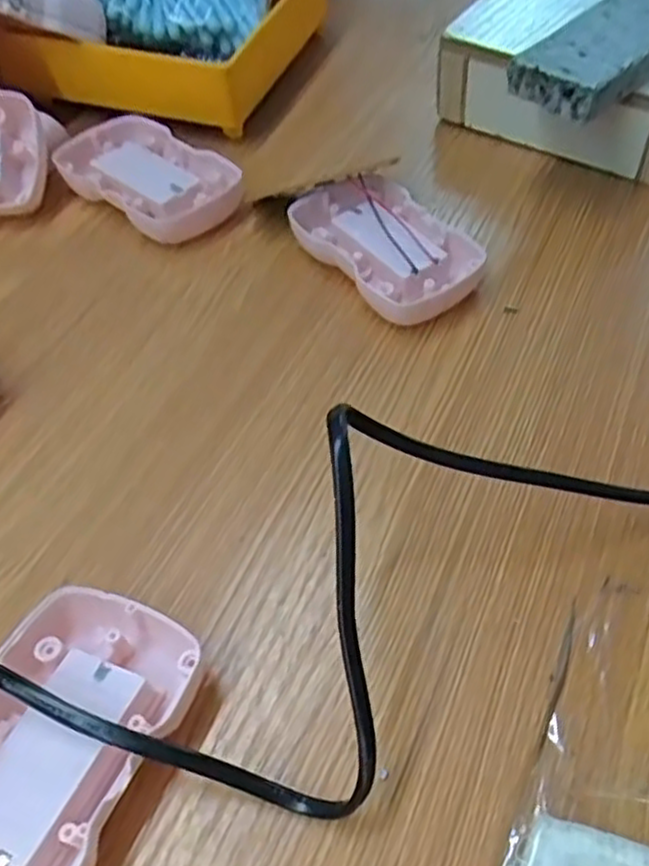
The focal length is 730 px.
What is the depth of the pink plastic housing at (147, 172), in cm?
35.1
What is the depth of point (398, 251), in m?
0.315
